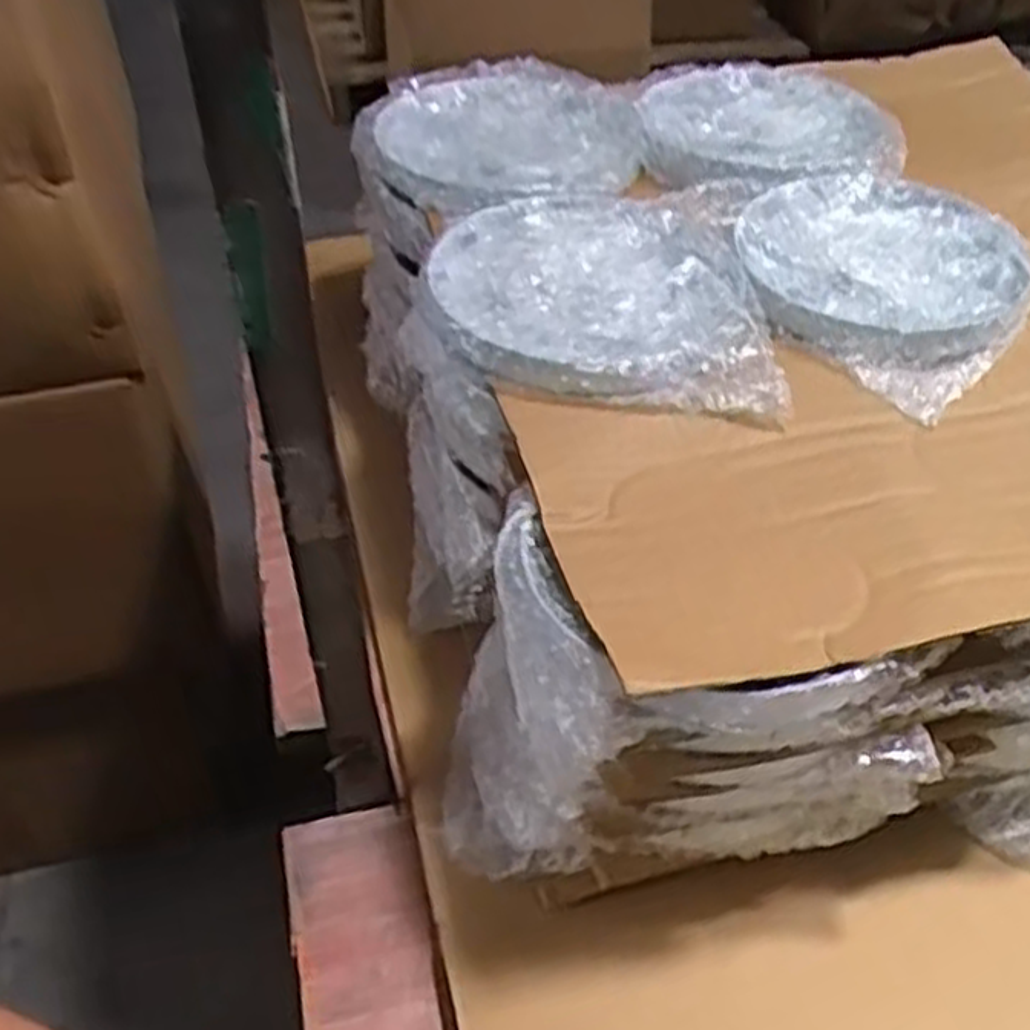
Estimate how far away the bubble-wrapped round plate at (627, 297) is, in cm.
48.8
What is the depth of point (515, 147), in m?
0.573
